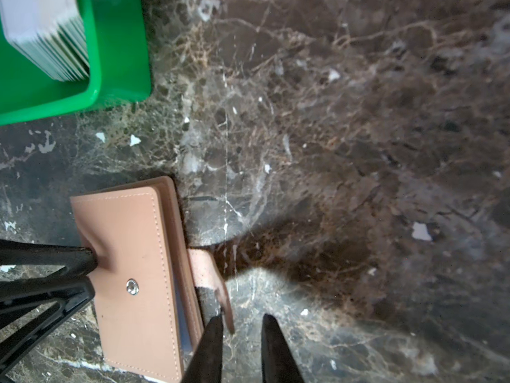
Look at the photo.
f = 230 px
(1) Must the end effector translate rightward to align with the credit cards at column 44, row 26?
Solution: no
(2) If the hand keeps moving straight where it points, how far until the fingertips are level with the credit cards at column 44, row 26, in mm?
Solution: 49 millimetres
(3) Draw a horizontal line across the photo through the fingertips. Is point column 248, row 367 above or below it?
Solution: below
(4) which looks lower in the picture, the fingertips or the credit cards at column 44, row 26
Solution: the fingertips
